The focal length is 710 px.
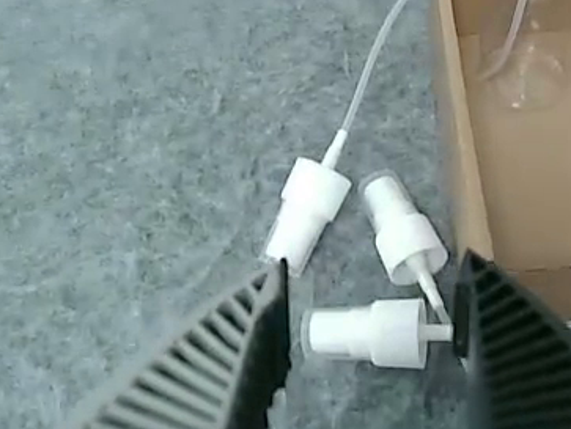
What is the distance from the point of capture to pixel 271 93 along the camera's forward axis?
1.210 feet

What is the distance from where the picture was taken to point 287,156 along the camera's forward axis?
1.138ft

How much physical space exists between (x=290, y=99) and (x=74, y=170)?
0.361 ft

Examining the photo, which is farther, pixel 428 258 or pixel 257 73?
pixel 257 73

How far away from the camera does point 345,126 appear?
34.6 centimetres

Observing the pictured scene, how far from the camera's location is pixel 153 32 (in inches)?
15.88

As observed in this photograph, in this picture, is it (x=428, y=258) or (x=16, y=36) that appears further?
(x=16, y=36)

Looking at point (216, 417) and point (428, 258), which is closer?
point (216, 417)

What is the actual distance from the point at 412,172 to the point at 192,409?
0.824 feet

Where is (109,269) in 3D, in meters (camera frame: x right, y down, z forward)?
(-0.075, 0.023, 0.320)

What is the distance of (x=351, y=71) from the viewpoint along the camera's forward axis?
36.9cm

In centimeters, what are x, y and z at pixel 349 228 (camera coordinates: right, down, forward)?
(2.9, 0.6, 31.9)

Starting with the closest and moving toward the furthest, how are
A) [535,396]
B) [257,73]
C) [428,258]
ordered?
[535,396] < [428,258] < [257,73]

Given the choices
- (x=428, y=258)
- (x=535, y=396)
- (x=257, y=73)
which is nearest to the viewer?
(x=535, y=396)

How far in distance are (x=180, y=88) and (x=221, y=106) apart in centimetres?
2.6

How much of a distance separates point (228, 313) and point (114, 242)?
225mm

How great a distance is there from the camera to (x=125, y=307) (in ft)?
1.006

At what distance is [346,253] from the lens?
31.1 centimetres

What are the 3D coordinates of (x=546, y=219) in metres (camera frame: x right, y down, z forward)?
(0.117, 0.003, 0.310)

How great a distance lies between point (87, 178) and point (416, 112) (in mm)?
163

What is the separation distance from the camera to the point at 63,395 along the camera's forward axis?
29.4 centimetres

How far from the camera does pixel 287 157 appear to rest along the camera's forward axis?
34.6 cm
